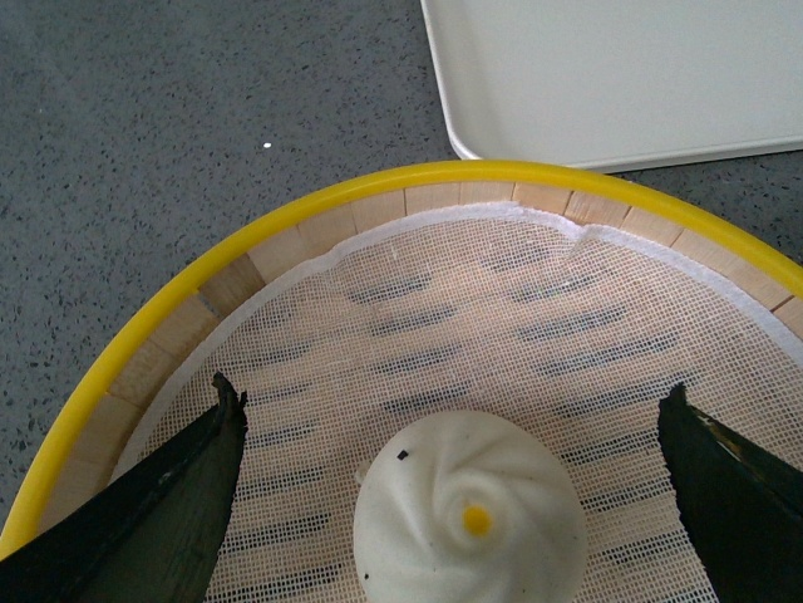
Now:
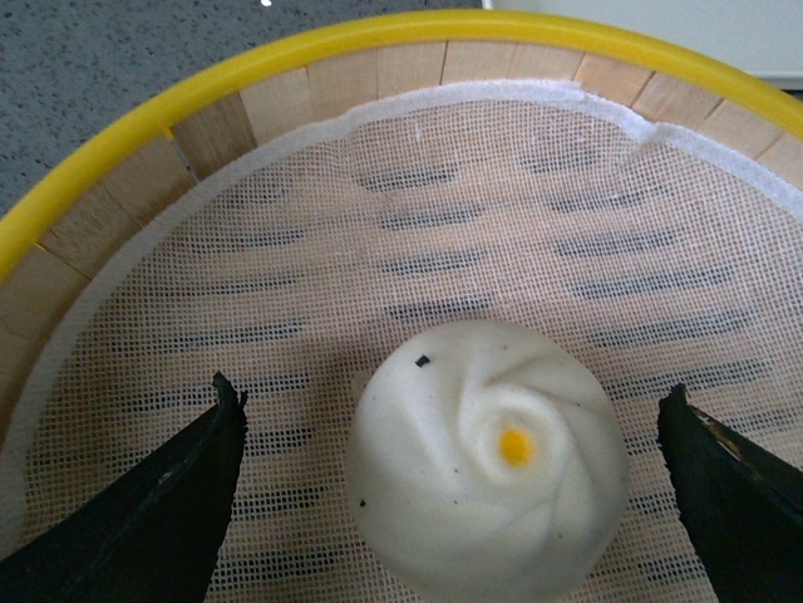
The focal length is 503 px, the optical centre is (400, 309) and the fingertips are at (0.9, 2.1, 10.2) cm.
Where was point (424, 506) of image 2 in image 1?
[411, 575]
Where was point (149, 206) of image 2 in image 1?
[185, 345]
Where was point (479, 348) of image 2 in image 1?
[447, 439]
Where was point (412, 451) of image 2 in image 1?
[398, 530]
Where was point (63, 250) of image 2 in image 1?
[124, 392]
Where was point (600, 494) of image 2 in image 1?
[555, 553]
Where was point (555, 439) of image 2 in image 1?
[507, 510]
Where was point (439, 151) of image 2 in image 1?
[414, 265]
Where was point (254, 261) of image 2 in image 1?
[271, 376]
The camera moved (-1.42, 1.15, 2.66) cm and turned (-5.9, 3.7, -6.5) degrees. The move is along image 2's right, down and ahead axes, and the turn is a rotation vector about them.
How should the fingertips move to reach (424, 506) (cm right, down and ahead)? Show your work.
In image 1: (411, 575)
Lens distortion: small
Corrected for the turn = (411, 575) rotated by (5.9, -3.7, 6.5) degrees = (353, 510)
Shift in x = 353 - 424 = -71 px
Pixels from centre = 353 - 400 = -47 px
Depth = (focal length × move right - pixels from centre × move ahead) / shift = (503 × (-1.42) - (-47) × 2.66) / (-71) = (-714.26 - (-125.02)) / (-71) = -589.24 / (-71) = 8.3 cm
Right of the camera = (x - centre x) × depth / focal length = (424 - 400) × 8.3 / 503 = 0.4 cm
Down from the camera = (y - centre y) × depth / focal length = (506 - 309) × 8.3 / 503 = 3.3 cm
From the fingertips = (right, down, depth) - fingertips = (0.4, 3.3, 8.3) - (0.9, 2.1, 10.2) = (-0.5, 1.2, -1.9) cm
If I closed now, would that point be between the fingertips? yes
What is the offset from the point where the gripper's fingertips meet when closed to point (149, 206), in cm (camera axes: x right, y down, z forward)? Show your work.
In image 1: (185, 345)
Lens distortion: small
Corrected for the turn = (185, 345) rotated by (5.9, -3.7, 6.5) degrees = (146, 266)
Shift in y = 266 - 206 = 60 px
Pixels from centre = 266 - 309 = -43 px
Depth = (focal length × move down - pixels from centre × move ahead) / shift = (503 × 1.15 - (-43) × 2.66) / 60 = (578.45 - (-114.38)) / 60 = 692.83 / 60 = 11.5 cm
Right of the camera = (x - centre x) × depth / focal length = (149 - 400) × 11.5 / 503 = -5.7 cm
Down from the camera = (y - centre y) × depth / focal length = (206 - 309) × 11.5 / 503 = -2.4 cm
From the fingertips = (right, down, depth) - fingertips = (-5.7, -2.4, 11.5) - (0.9, 2.1, 10.2) = (-6.6, -4.5, 1.3) cm
If I closed now, would that point be between the fingertips? no
